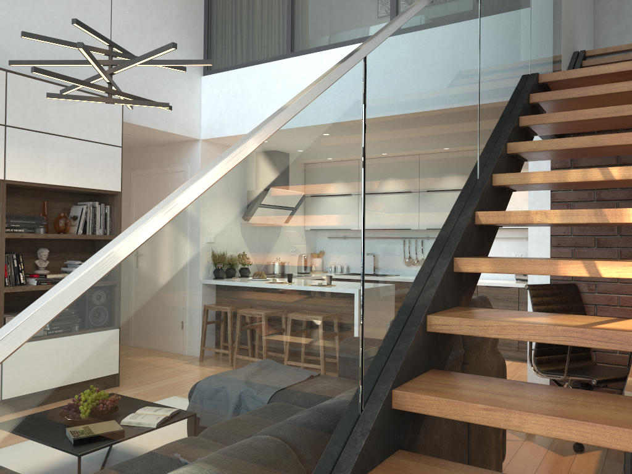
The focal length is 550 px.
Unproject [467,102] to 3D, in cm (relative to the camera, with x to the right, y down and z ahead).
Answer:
(60, -54, 218)

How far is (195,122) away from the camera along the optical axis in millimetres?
5988

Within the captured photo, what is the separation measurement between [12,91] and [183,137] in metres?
2.12

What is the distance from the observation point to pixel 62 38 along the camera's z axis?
183 inches

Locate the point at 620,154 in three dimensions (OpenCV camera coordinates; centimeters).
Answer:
(142, -38, 254)

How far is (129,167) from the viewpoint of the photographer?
6.69 m

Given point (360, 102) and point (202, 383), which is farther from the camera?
point (360, 102)

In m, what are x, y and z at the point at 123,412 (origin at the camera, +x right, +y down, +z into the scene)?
(-0.28, 0.25, 0.79)

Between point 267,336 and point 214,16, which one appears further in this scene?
point 214,16

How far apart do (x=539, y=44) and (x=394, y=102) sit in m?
2.36

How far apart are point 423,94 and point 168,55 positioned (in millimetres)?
4537

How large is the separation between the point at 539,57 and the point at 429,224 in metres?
2.21

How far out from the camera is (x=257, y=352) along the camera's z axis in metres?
1.05

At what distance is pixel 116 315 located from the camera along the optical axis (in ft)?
2.57

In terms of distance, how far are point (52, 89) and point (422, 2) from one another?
3444 mm

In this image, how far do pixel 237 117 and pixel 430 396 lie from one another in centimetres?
481

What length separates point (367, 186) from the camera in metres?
1.45

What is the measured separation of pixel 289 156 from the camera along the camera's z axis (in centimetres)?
114

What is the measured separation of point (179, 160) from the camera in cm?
623

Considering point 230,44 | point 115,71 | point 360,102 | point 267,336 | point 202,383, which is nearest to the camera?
point 202,383

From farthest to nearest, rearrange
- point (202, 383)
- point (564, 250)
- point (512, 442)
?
point (564, 250) → point (512, 442) → point (202, 383)

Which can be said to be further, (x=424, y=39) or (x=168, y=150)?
(x=168, y=150)

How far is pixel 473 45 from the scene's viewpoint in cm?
225
